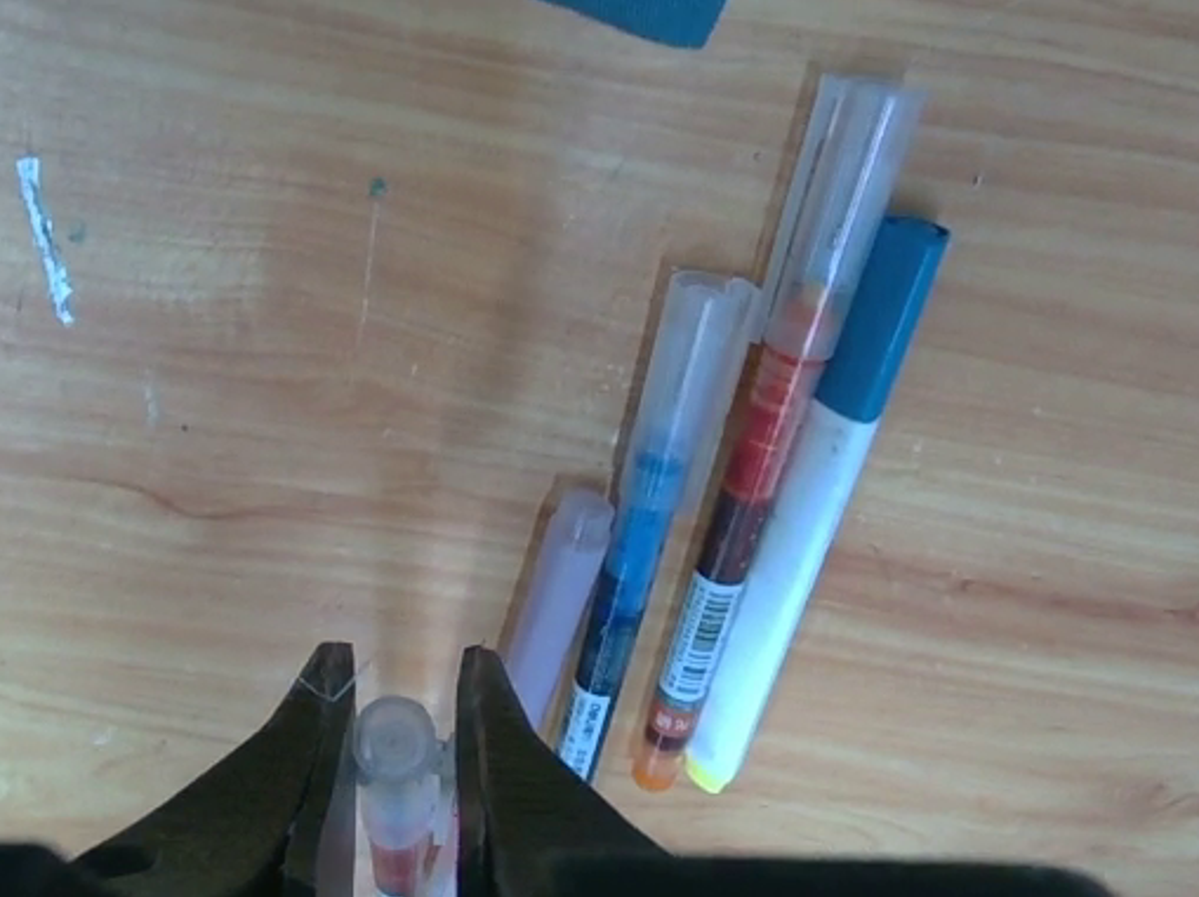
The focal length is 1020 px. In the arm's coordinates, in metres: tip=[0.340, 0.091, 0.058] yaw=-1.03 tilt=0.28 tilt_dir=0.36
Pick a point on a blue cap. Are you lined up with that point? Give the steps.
Blue cap: at (905, 255)
Going straight down, the gripper lands at: (413, 514)
Gap right in the picture: about 0.074 m
Gap up in the picture: about 0.051 m
Picture right, in the arm's axes = (cos(yaw), sin(yaw)) = (cos(-1.03), sin(-1.03)) = (0.515, -0.857)
Picture up, in the arm's axes = (-sin(yaw), cos(yaw)) = (0.857, 0.515)
Move = gap right * picture right + gap up * picture up = 0.074 * (0.515, -0.857) + 0.051 * (0.857, 0.515) = (0.082, -0.037) m
New position = tip + move = (0.340, 0.091) + (0.082, -0.037) = (0.422, 0.054) m
Distance to move = sqrt(0.082^2 + (-0.037)^2) = 0.090 m
Lined up (within 0.02 m)? 0.090 >= 0.02, so no
